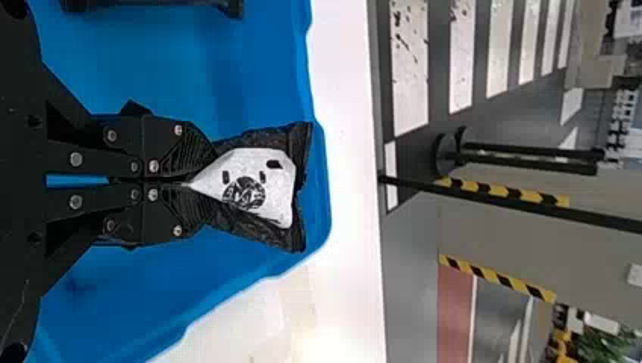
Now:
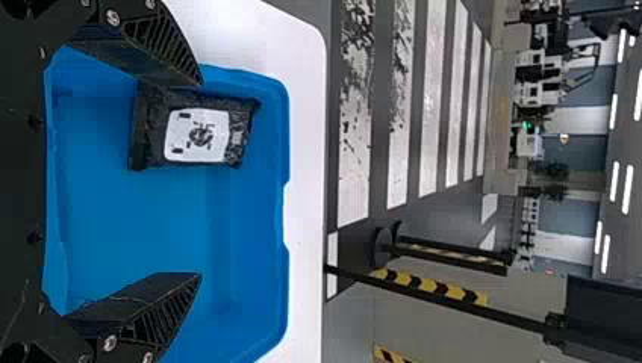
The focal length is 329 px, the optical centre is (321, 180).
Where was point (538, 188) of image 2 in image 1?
[636, 77]
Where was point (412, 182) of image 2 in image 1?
[479, 80]
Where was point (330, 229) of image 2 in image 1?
[387, 138]
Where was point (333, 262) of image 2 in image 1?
[392, 173]
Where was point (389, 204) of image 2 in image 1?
[452, 108]
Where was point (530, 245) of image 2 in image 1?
[620, 146]
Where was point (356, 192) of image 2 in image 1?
[413, 96]
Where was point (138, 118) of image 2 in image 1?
out of view
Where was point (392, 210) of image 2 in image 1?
[456, 115]
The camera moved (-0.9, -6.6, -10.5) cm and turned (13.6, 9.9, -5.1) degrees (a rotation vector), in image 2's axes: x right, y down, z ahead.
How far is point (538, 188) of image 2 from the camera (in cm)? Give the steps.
Match in image 1: (636, 77)
Lens distortion: small
Corrected for the turn = (636, 77) rotated by (-13.6, -9.9, 5.1) degrees = (537, 187)
Shift in x = 537 − 538 = -1 px, too small to triangulate
Depth ≈ 1106.9 cm
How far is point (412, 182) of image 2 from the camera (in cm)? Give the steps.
Match in image 1: (479, 80)
Lens distortion: small
Corrected for the turn = (479, 80) rotated by (-13.6, -9.9, 5.1) degrees = (413, 175)
Shift in y = 175 − 182 = -7 px, too small to triangulate
Depth ≈ 306.8 cm
